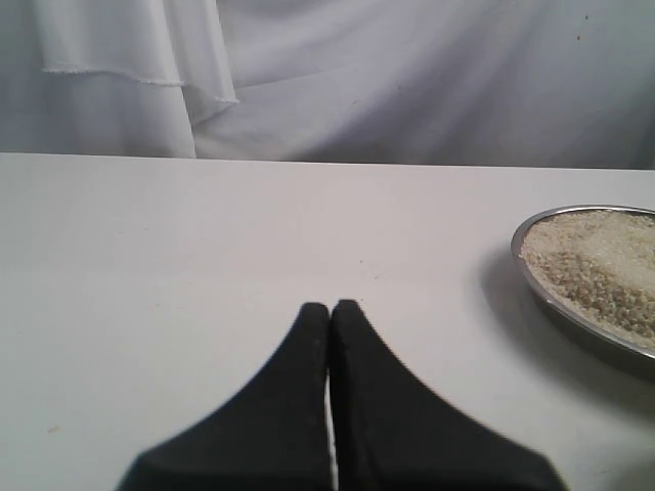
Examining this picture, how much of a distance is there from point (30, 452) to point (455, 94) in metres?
0.710

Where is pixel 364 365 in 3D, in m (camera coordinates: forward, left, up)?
(0.089, -0.007, -0.025)

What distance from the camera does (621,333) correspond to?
0.355 metres

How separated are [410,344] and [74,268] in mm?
306

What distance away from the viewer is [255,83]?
0.733 meters

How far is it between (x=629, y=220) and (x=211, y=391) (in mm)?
398

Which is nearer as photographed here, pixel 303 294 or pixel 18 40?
pixel 303 294

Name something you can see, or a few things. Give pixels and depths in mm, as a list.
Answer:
- plate [533,281]: 375 mm

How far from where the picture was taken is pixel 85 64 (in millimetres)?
668

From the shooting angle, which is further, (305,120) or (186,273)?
(305,120)

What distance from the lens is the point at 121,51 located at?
0.652 m

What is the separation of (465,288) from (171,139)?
47.3cm

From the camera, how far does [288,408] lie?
7.2cm

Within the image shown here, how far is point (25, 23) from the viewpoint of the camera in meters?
0.644

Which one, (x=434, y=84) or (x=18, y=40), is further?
(x=434, y=84)

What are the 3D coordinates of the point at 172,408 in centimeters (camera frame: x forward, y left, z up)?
(33.4, 10.1, -12.2)

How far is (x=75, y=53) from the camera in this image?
65.7 cm

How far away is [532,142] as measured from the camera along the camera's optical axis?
33.78 inches
